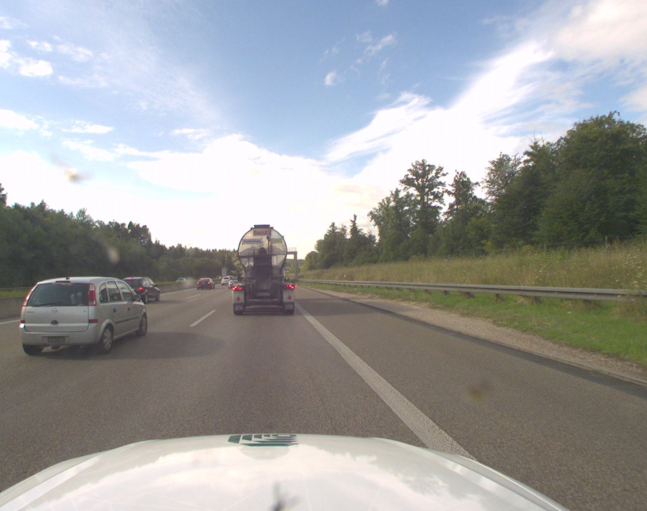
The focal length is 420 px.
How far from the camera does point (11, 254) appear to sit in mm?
46564

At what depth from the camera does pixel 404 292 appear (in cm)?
2386

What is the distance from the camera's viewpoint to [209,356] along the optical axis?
7.74 metres

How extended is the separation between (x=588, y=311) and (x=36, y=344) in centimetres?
1270

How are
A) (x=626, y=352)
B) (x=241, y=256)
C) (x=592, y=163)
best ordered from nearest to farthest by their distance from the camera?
(x=626, y=352), (x=241, y=256), (x=592, y=163)

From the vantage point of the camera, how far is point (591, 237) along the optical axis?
48.7m

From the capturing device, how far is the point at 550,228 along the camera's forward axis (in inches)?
2041

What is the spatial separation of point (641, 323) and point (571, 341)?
179cm

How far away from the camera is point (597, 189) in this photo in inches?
2002

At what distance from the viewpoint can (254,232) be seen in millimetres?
16440

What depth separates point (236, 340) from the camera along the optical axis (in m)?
9.63

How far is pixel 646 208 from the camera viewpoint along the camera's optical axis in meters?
42.8

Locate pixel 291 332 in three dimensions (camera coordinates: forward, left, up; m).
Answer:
(11.29, 0.97, -2.08)

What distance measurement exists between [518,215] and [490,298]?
168ft

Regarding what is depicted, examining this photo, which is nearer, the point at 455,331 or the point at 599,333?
the point at 599,333

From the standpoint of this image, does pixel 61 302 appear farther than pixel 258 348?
No

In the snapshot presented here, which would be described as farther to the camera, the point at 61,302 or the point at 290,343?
the point at 290,343

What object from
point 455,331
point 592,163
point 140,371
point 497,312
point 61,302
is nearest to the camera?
point 140,371

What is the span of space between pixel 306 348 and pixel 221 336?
2.77 m

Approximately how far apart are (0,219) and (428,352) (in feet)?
192

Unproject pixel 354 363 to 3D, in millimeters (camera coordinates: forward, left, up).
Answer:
(7183, -447, -1818)

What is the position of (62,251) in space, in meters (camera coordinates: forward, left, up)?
(58.82, 40.34, 0.61)

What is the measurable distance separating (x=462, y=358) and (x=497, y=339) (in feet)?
7.93
